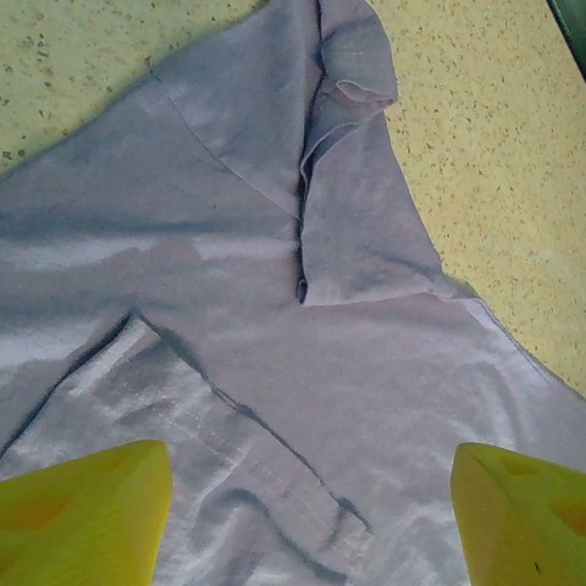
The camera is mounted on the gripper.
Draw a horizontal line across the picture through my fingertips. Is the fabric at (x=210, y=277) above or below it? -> In the picture, the fabric at (x=210, y=277) is above the fingertips.
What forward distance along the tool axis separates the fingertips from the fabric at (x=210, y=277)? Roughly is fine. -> Estimated 0.12 meters.
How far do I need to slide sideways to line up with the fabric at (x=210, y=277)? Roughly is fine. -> Should be 0.04 meters to the left.
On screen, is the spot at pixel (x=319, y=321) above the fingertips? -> Yes.
